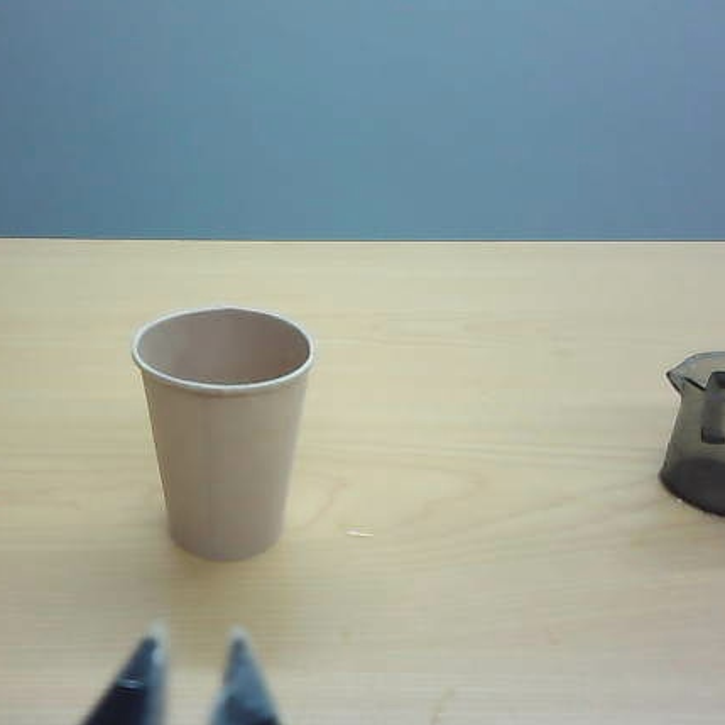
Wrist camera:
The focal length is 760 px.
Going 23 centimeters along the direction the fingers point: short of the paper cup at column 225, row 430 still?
nope
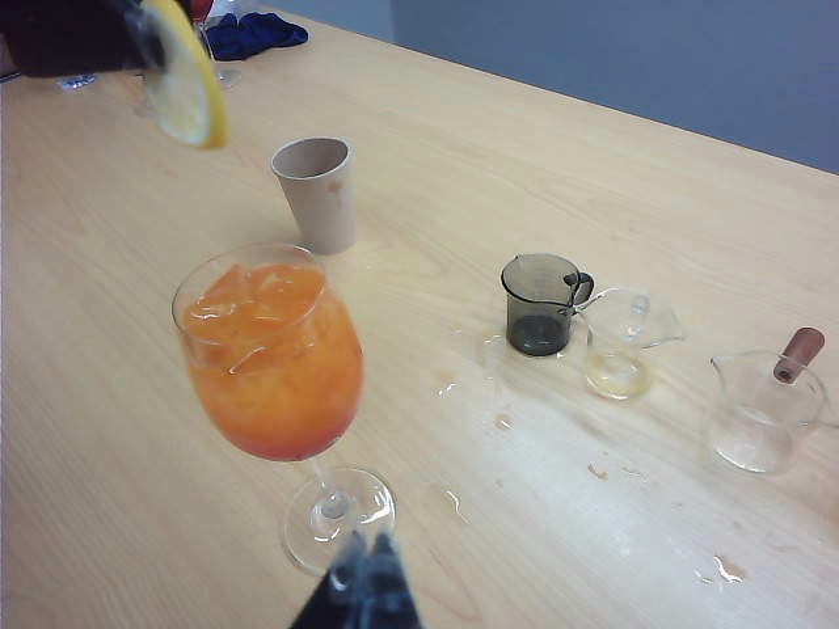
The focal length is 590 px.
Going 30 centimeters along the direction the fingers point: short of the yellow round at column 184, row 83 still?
nope
